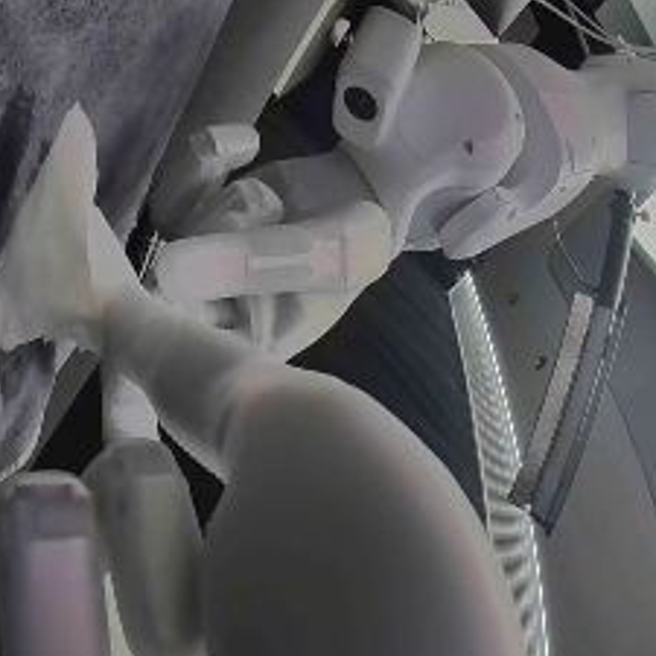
- Distance (point <10, 214>, point <190, 56>) (cm): 13.0
- real distance point <88, 42> to point <374, 377> (cm): 142.6
- point <10, 176> / point <508, 272> distance (cm): 240.1
- point <10, 176>/point <342, 336> closer to camera: point <10, 176>
- point <88, 42> camera distance (cm): 10.4
- sensor-to-point <374, 377> distance (cm): 149.1
- relative depth point <508, 272> wrt point <190, 56> (cm): 200.9
